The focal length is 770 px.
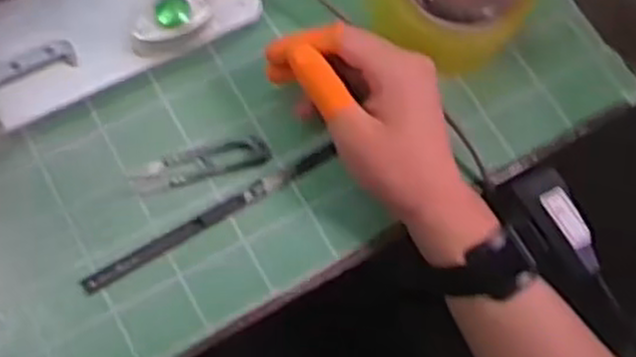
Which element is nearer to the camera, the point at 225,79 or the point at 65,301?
the point at 65,301

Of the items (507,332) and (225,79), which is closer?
(507,332)

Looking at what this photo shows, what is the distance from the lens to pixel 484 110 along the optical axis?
0.552 meters

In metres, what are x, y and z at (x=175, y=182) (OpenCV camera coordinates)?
(-0.095, 0.003, 0.509)

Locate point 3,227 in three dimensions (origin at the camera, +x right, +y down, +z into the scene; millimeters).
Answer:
(-205, 32, 482)

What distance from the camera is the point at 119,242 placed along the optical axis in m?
0.492

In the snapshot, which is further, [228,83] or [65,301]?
[228,83]

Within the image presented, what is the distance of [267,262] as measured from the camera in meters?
0.508

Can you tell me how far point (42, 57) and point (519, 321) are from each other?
34.2 cm

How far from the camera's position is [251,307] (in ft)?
1.612

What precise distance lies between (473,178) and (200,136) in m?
0.183

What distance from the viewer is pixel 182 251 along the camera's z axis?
49.7 cm

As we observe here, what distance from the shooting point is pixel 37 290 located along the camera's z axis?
1.557 feet

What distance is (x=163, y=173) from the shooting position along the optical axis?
0.510 metres

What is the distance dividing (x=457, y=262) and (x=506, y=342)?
5.3 centimetres

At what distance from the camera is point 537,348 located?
468 millimetres

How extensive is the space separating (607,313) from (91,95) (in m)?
0.352

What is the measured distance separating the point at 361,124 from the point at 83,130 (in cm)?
19.2

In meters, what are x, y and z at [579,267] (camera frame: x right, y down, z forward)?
(0.154, 0.053, 0.491)

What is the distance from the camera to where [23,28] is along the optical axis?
0.505 metres

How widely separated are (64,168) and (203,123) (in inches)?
3.92
